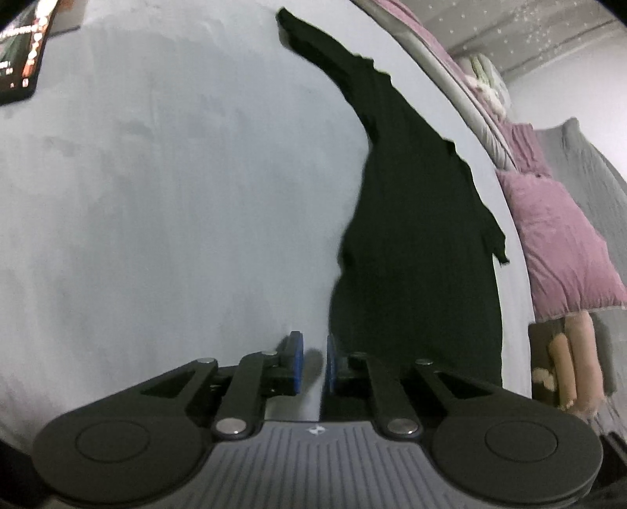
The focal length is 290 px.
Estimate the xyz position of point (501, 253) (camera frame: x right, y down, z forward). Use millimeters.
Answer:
(387, -33, 525)

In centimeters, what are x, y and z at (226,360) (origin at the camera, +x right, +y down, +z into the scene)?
(-4.5, 4.5, 13.4)

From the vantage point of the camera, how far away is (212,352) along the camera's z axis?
5.15 inches

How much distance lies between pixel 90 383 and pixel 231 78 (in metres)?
0.230

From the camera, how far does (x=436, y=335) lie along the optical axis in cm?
25.9

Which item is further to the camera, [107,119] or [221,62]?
[221,62]

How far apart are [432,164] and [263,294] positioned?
36.7 cm

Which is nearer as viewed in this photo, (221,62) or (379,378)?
(379,378)

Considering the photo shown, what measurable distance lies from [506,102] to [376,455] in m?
2.246

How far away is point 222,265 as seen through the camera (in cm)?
14.8

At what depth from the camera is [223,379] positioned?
8.2 cm

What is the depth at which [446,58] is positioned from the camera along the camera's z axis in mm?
804

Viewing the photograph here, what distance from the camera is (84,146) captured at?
0.353 ft

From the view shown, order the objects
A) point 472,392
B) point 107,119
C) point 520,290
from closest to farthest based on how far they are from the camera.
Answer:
point 472,392, point 107,119, point 520,290

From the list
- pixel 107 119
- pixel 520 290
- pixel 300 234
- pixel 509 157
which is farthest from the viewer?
pixel 509 157

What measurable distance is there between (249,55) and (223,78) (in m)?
0.062

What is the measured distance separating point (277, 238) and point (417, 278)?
151 millimetres

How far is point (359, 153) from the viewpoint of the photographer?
0.277 m

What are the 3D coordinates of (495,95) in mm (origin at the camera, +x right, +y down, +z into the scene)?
(816, -795, 970)

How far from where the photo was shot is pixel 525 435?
0.046 metres

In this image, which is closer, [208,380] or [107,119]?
[208,380]

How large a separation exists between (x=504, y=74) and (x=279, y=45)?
2.687 metres

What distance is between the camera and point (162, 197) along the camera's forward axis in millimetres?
134
